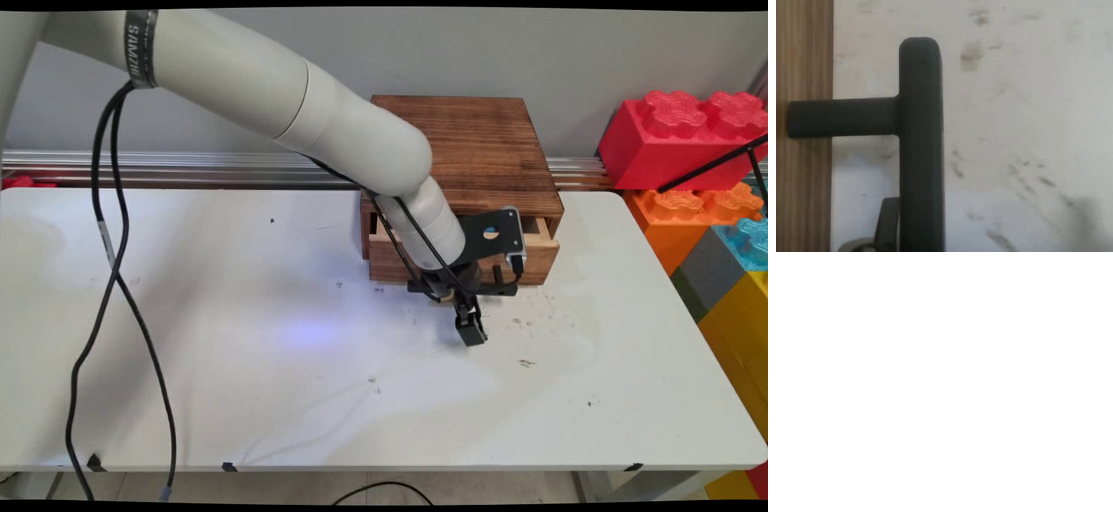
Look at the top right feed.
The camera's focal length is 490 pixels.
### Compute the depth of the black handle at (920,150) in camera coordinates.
15.8 centimetres

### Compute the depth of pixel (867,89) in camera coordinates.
24.6 centimetres

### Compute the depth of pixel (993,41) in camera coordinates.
24.3 centimetres

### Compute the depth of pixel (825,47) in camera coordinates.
23.7 centimetres

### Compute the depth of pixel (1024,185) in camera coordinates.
23.2 centimetres

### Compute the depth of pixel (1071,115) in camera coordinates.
23.5 centimetres

